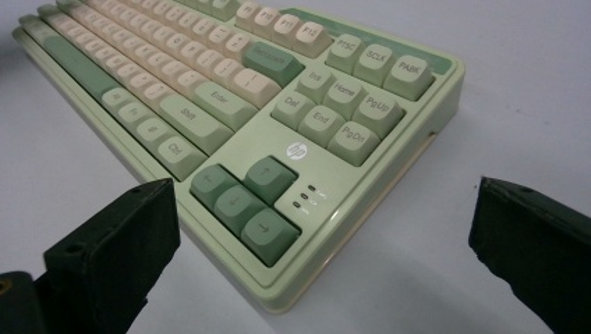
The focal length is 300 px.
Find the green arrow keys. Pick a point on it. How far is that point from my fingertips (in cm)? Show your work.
Where the fingertips would meet: pixel (318, 184), depth ≈ 11.2 cm
Green arrow keys: pixel (244, 198), depth ≈ 12.9 cm
Forward = object depth - fingertip depth = 12.9 - 11.2 = 1.7 cm
Right of the fingertips ≈ -3.0 cm
Down from the fingertips ≈ 0.7 cm
Distance = √(forward² + right² + down²) = √(1.7² + (-3.0)² + 0.7²) = 3.5 cm
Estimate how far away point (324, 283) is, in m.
0.131
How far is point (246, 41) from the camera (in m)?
0.189
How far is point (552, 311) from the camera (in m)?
0.067
